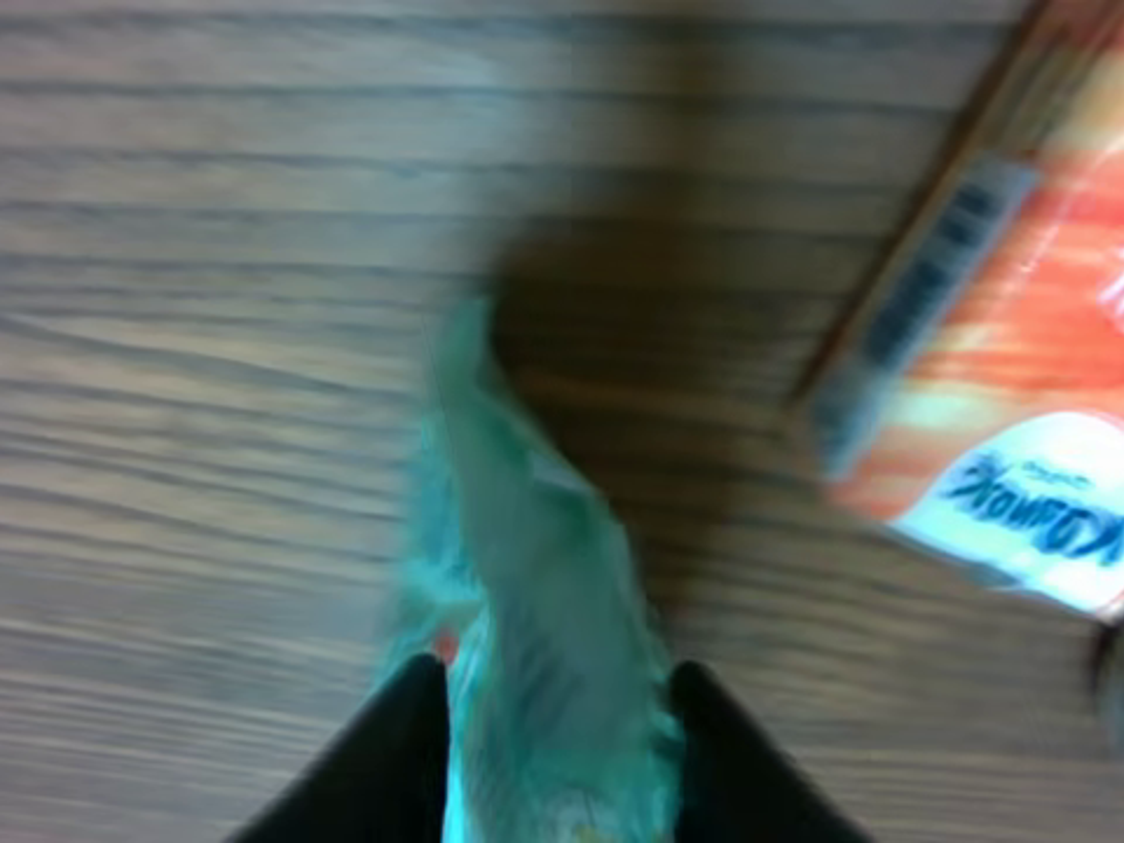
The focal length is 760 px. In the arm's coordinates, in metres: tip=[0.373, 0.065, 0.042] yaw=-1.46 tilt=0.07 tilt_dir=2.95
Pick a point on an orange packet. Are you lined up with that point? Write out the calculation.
Orange packet: at (1064, 399)
Where the gripper would land: (570, 489)
Offset right in the picture ≈ 0.062 m
Offset up in the picture ≈ 0.032 m
Picture right, in the arm's axes = (cos(yaw), sin(yaw)) = (cos(-1.46), sin(-1.46)) = (0.111, -0.994)
Picture up, in the arm's axes = (-sin(yaw), cos(yaw)) = (0.994, 0.111)
Move = offset right × picture right + offset up × picture up = 0.062 × (0.111, -0.994) + 0.032 × (0.994, 0.111) = (0.039, -0.058) m
Goal = tip + move = (0.373, 0.065) + (0.039, -0.058) = (0.412, 0.007) m
Distance to move = √(0.039² + (-0.058)²) = 0.070 m
Lined up (within 0.02 m)? 0.070 ≥ 0.02, so no
